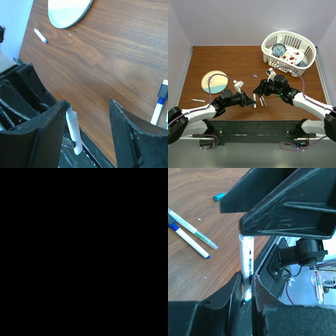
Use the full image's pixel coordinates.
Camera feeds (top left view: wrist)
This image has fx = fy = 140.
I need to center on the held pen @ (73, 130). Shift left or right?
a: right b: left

b

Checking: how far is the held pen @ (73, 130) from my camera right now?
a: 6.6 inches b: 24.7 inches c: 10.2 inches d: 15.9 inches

a

